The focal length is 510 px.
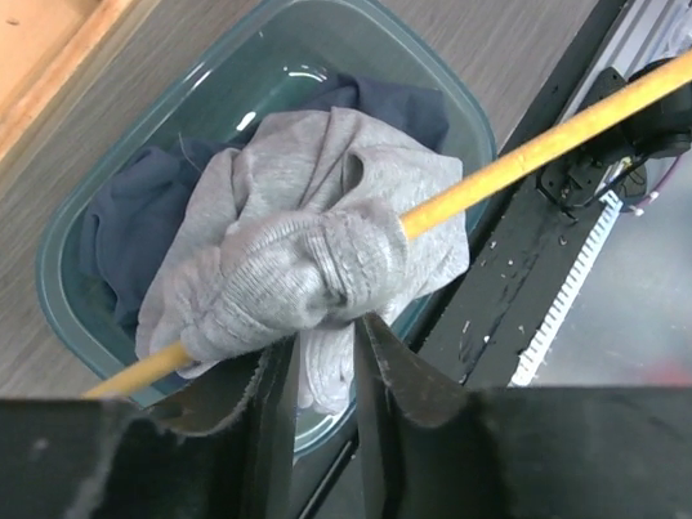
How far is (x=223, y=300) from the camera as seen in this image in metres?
0.110

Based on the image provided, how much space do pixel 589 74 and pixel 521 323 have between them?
326 mm

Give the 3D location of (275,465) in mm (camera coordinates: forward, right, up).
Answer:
(89, -13, -36)

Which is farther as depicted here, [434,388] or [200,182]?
[200,182]

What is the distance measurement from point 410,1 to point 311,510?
0.511m

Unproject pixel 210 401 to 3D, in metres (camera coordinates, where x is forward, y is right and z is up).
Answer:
(0.077, -0.021, -0.022)

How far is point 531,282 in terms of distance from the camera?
1.803ft

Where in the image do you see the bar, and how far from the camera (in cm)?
(541, 144), 17.4 cm

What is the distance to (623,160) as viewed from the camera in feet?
2.002

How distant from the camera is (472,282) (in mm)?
526

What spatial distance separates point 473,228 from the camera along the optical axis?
54.7 centimetres

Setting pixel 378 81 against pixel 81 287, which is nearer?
pixel 81 287

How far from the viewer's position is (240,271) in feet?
0.359

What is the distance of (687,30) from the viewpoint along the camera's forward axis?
2.260 ft

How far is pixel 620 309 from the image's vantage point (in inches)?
23.47

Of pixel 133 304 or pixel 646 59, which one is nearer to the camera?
pixel 133 304

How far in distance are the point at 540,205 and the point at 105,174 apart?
1.453ft

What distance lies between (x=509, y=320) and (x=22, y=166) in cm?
46.6
